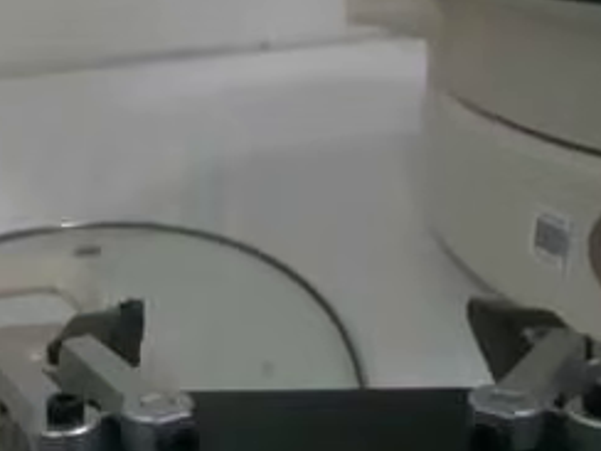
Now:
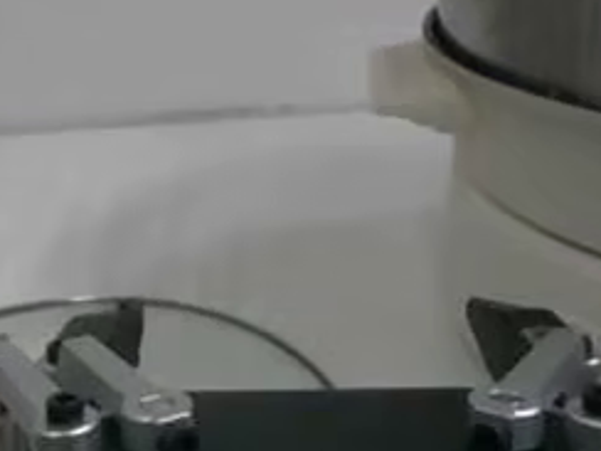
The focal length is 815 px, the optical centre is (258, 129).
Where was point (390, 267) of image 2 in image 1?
[369, 184]
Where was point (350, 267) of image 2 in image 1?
[331, 186]
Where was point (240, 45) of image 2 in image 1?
out of view
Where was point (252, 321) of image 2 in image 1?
[236, 238]
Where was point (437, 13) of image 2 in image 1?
out of view
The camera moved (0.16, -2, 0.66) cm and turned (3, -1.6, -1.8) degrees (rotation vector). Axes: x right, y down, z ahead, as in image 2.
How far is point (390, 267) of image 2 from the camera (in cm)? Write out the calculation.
Match in image 1: (369, 184)
Lens distortion: small
Without the rotation = (369, 184) rotated by (-3, 1.6, 1.8) degrees = (390, 231)
Parallax in y = 231 - 267 = -36 px
Pixels from centre = 231 - 129 = 102 px
Depth = (focal length * move down - pixels from centre * move ahead) / parallax = (815 * (-2) - 102 * 0.66) / (-36) = (-1630 - 67.32) / (-36) = -1697.32 / (-36) = 47.1 cm
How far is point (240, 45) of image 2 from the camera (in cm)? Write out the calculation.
Match in image 1: out of view, so can't triangulate
Depth by eye ≈ 71.6 cm
